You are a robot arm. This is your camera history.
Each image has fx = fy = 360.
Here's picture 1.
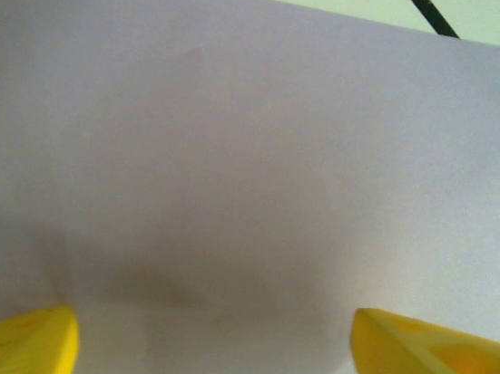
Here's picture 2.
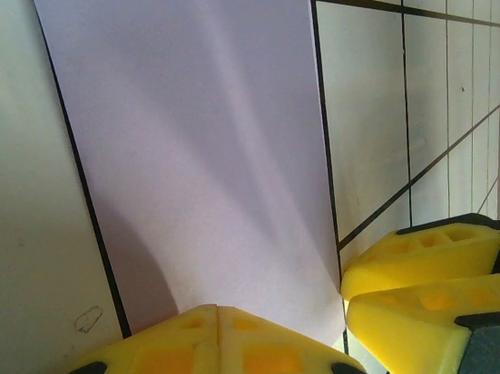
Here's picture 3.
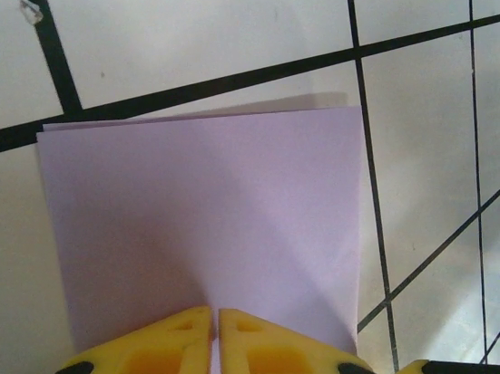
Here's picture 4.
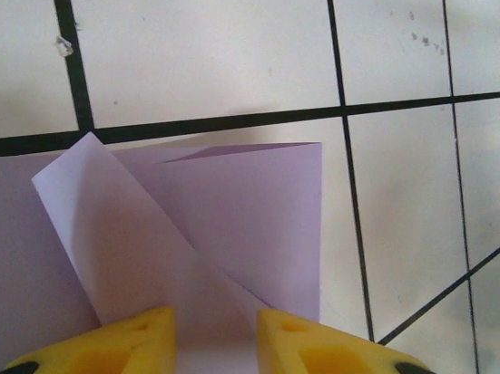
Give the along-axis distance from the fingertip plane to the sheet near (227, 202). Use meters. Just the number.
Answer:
0.019
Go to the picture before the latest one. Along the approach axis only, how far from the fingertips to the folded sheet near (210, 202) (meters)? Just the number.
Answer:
0.013
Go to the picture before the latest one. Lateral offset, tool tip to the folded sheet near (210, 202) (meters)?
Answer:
left 0.001
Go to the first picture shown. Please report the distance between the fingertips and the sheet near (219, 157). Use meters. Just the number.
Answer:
0.044
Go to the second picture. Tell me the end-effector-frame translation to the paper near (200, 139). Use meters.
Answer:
left 0.003, up 0.043 and forward 0.022
